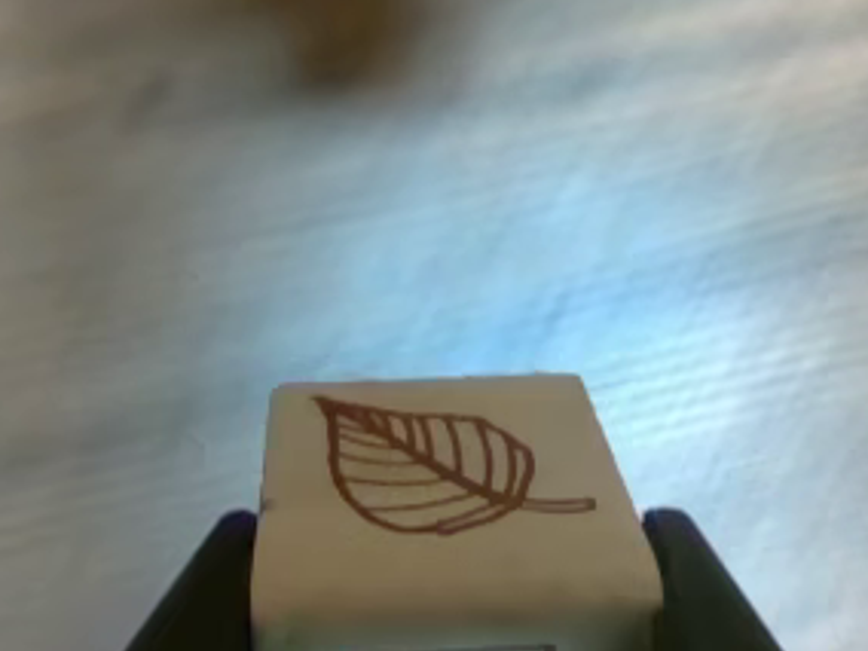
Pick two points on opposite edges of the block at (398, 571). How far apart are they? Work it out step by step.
Actual span ≈ 3.0 cm
Endpoints: (255, 571), (655, 571)
Apparent span = 655 − 255 = 400 px
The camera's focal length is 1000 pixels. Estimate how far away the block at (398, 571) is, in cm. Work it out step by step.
Distance from the camera = focal length × actual span ÷ apparent span = 1000 × 3.0 ÷ 400 = 7.5 cm
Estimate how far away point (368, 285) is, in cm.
14.9
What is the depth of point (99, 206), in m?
0.14
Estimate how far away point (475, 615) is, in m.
0.07
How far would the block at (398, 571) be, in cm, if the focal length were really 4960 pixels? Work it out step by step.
Distance from the camera = focal length × actual span ÷ apparent span = 4960 × 3.0 ÷ 400 = 37.2 cm
